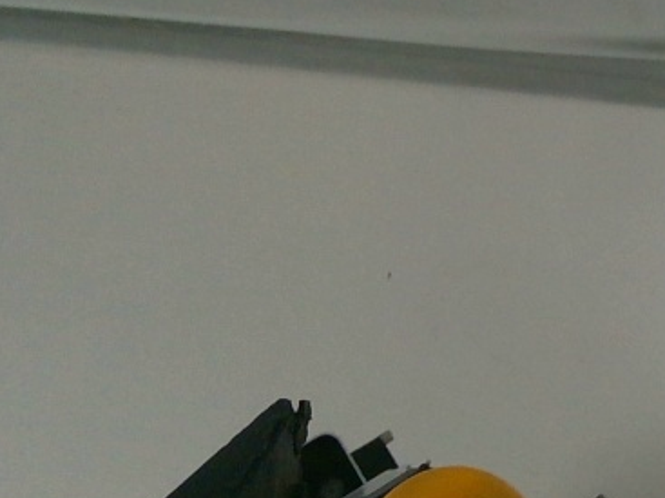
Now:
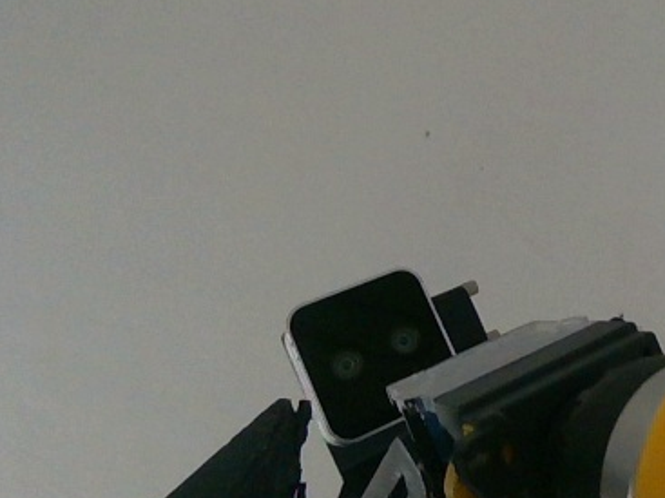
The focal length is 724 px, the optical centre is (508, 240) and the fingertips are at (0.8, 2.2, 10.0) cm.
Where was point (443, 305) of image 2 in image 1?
[362, 455]
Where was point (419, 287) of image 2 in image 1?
[340, 447]
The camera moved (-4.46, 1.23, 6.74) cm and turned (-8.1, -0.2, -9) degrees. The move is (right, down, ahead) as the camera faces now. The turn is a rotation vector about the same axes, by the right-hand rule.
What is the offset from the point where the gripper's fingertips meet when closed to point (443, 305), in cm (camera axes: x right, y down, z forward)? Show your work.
Same point in image 1: (362, 455)
Lens distortion: small
Corrected for the turn = (362, 455) rotated by (8.1, 0.2, 9) degrees = (346, 323)
Disparity in x = 346 - 443 = -97 px
Pixels from centre = 346 - 508 = -162 px
Depth = (focal length * move right - pixels from centre * move ahead) / disparity = (724 * (-4.46) - (-162) * 6.74) / (-97) = (-3229.04 - (-1091.88)) / (-97) = -2137.16 / (-97) = 22.0 cm
Right of the camera = (x - centre x) * depth / focal length = (443 - 508) * 22.0 / 724 = -2.0 cm
Down from the camera = (y - centre y) * depth / focal length = (305 - 240) * 22.0 / 724 = 2.0 cm
From the fingertips = (right, down, depth) - fingertips = (-2.0, 2.0, 22.0) - (0.8, 2.2, 10.0) = (-2.8, -0.2, 12.0) cm
Would closing now pinch that exact spot? no
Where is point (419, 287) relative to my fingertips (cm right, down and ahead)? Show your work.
Same point in image 1: (340, 447)
Lens distortion: small
Corrected for the turn = (340, 447) rotated by (8.1, 0.2, 9) degrees = (326, 313)
Disparity in x = 326 - 419 = -93 px
Pixels from centre = 326 - 508 = -182 px
Depth = (focal length * move right - pixels from centre * move ahead) / disparity = (724 * (-4.46) - (-182) * 6.74) / (-93) = (-3229.04 - (-1226.68)) / (-93) = -2002.36 / (-93) = 21.5 cm
Right of the camera = (x - centre x) * depth / focal length = (419 - 508) * 21.5 / 724 = -2.6 cm
Down from the camera = (y - centre y) * depth / focal length = (287 - 240) * 21.5 / 724 = 1.4 cm
From the fingertips = (right, down, depth) - fingertips = (-2.6, 1.4, 21.5) - (0.8, 2.2, 10.0) = (-3.4, -0.8, 11.5) cm
Would closing now pinch that exact spot? no
